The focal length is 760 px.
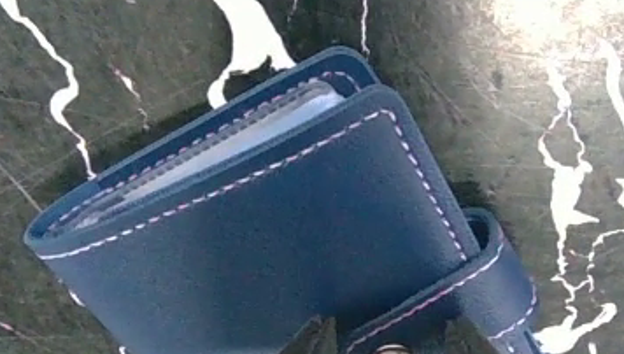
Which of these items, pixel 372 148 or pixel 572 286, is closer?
pixel 372 148

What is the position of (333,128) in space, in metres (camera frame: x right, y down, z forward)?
(0.004, -0.008, 0.127)

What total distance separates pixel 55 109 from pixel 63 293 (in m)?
0.045

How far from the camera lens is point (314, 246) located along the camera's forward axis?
0.453 ft

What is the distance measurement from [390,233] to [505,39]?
41 mm

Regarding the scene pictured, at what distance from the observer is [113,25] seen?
139 mm

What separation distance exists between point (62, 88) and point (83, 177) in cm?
1.9

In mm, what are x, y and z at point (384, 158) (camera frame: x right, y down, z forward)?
(13, -3, 129)

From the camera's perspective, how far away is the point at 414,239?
137mm

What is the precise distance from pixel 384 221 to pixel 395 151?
0.046ft

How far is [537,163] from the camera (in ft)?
0.486

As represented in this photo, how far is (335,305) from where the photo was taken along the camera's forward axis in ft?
0.477

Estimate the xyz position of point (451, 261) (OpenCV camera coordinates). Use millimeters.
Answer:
(26, 16, 140)

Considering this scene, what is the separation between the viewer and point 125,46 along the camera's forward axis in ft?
0.462

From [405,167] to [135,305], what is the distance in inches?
2.24

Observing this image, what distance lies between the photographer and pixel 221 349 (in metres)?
0.151

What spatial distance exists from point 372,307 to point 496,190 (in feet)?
0.114

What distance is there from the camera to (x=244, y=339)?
150mm

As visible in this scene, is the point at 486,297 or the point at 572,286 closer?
the point at 486,297

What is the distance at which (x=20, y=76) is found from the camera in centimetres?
14.5
